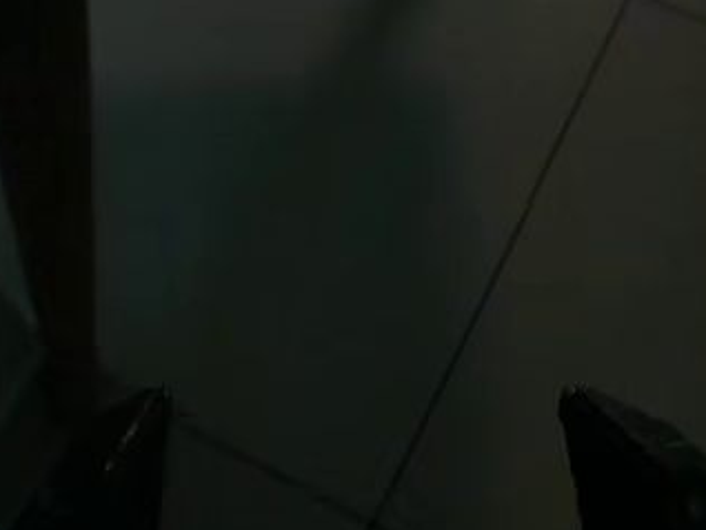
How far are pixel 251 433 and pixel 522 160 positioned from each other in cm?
36.0

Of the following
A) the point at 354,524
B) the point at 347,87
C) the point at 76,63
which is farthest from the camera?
the point at 347,87

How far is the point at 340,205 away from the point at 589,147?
242mm

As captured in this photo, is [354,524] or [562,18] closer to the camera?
[354,524]

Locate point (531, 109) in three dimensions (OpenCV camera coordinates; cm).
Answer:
(17.2, -14.9, 89.1)

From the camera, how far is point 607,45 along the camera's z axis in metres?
0.920

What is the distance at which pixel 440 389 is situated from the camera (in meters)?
0.781

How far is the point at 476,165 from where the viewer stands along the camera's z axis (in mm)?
868

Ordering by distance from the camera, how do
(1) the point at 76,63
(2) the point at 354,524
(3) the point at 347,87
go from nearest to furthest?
(1) the point at 76,63 → (2) the point at 354,524 → (3) the point at 347,87

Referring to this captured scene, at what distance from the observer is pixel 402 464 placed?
754 millimetres

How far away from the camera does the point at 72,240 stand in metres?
0.536

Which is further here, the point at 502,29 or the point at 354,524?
the point at 502,29

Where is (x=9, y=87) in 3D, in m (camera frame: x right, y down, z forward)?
(-0.161, -0.084, 0.423)

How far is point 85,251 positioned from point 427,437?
34.2cm

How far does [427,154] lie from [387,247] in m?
0.104

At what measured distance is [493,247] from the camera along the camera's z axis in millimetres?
835

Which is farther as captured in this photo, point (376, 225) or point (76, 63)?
point (376, 225)

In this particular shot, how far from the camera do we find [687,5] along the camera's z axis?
93.4cm

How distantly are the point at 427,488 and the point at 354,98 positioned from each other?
15.16 inches

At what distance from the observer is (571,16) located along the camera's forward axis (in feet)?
3.067

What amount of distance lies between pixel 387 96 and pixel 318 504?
401 millimetres

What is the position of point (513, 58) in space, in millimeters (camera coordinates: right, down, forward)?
(159, -204, 916)

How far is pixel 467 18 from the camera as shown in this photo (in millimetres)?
937
